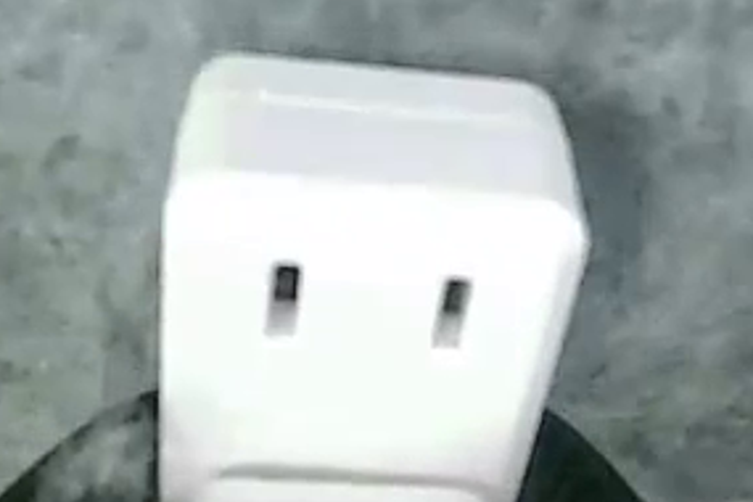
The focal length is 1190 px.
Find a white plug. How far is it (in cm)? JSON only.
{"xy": [379, 228], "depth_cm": 8.5}
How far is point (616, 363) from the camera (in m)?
0.118
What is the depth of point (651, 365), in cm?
11.8
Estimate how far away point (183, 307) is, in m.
0.089
